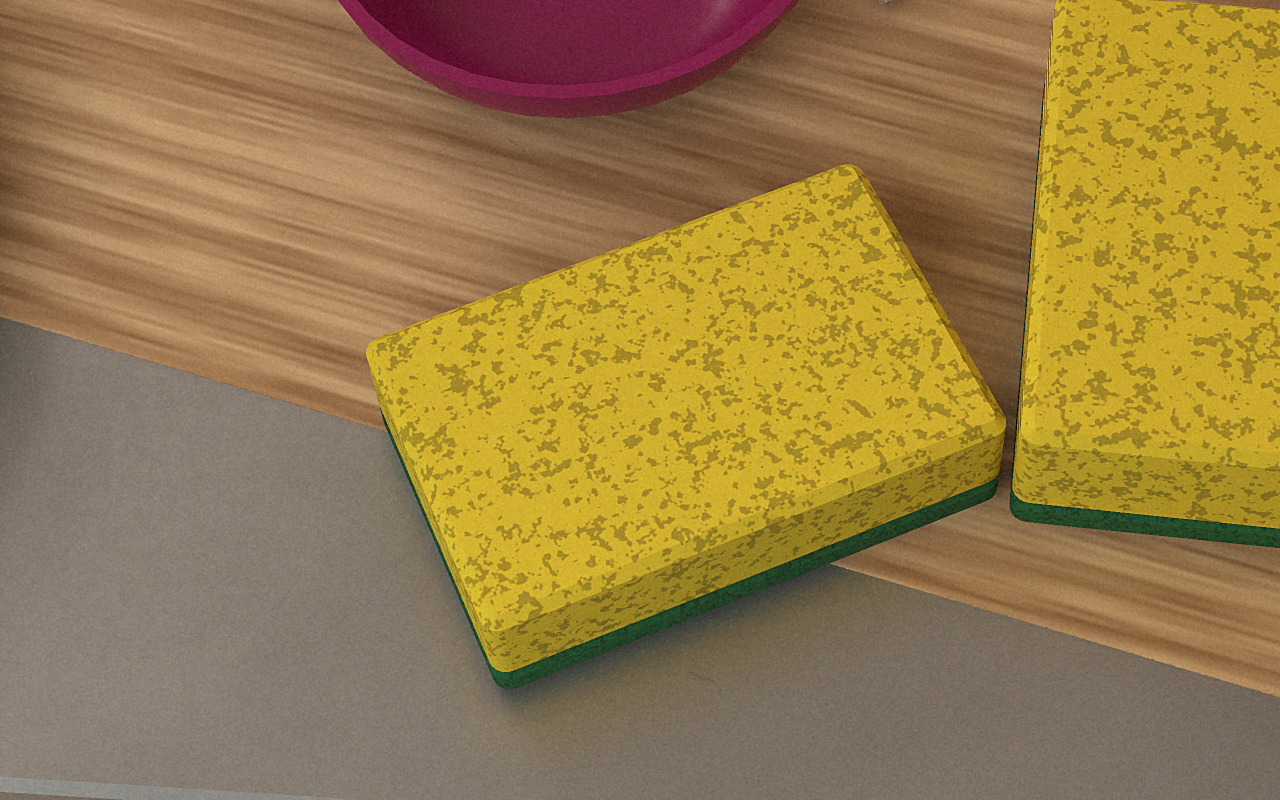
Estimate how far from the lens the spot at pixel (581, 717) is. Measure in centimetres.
44.2 centimetres
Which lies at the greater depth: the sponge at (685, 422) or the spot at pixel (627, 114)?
The spot at pixel (627, 114)
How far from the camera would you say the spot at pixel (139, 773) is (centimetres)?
44.0 centimetres
